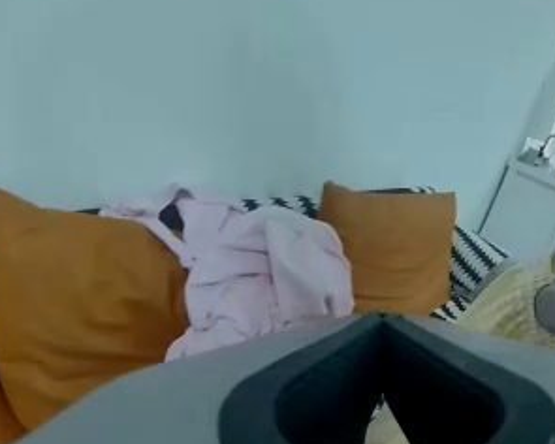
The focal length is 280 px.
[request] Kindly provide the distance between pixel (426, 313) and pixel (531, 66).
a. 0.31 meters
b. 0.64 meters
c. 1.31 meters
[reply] c. 1.31 meters
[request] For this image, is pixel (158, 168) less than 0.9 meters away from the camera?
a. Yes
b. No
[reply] a. Yes
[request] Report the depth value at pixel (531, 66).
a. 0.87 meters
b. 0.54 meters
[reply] a. 0.87 meters
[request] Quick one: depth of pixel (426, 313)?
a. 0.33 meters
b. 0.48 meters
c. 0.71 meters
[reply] c. 0.71 meters
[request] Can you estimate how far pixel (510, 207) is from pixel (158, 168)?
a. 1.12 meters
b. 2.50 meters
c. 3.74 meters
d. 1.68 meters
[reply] d. 1.68 meters
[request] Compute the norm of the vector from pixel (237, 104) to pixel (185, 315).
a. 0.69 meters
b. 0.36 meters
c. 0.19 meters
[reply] b. 0.36 meters
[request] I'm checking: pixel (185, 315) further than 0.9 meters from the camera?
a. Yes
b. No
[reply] b. No
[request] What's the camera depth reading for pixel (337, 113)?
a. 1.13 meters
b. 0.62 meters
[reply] b. 0.62 meters
